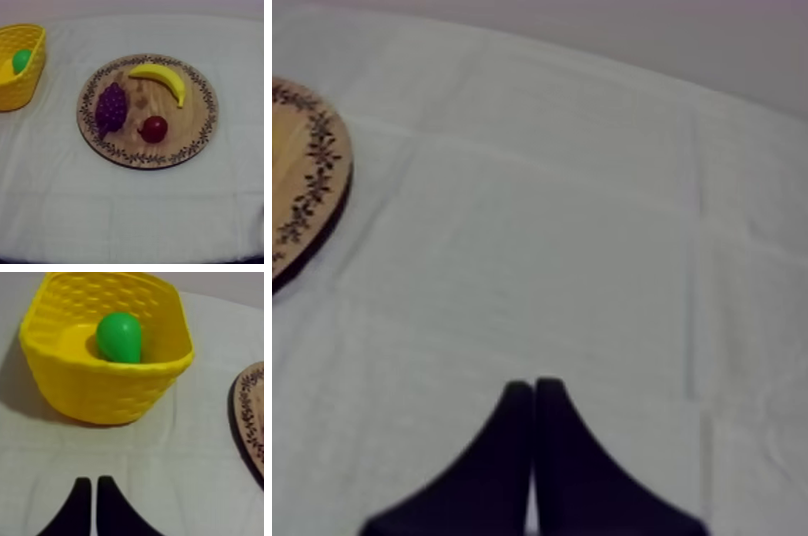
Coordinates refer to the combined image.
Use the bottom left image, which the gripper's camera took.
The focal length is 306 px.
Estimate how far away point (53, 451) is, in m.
0.349
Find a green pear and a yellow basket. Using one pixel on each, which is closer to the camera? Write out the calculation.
Green pear: at (119, 337), depth: about 40.3 cm
Yellow basket: at (94, 390), depth: about 31.7 cm
Compare the depths: 31.7 < 40.3
Closer to the camera: yellow basket
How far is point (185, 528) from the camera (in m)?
0.302
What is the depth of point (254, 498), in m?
0.329
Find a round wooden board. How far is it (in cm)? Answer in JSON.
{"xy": [255, 449], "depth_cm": 36.9}
